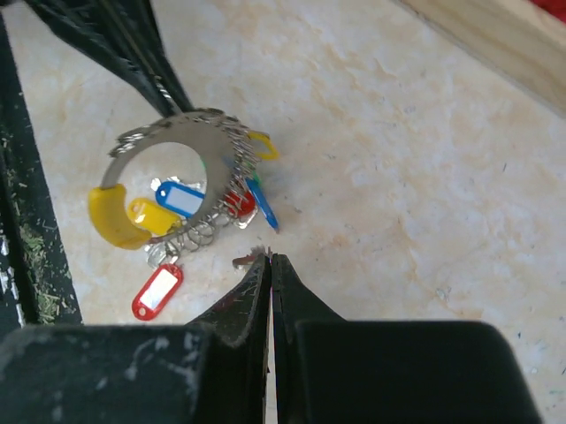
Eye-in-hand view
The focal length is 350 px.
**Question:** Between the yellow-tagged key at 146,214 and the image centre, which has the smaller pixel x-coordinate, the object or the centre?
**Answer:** The object.

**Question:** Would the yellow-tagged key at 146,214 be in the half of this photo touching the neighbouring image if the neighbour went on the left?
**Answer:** Yes.

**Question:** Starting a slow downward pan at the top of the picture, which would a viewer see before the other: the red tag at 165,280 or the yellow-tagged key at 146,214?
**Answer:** The yellow-tagged key.

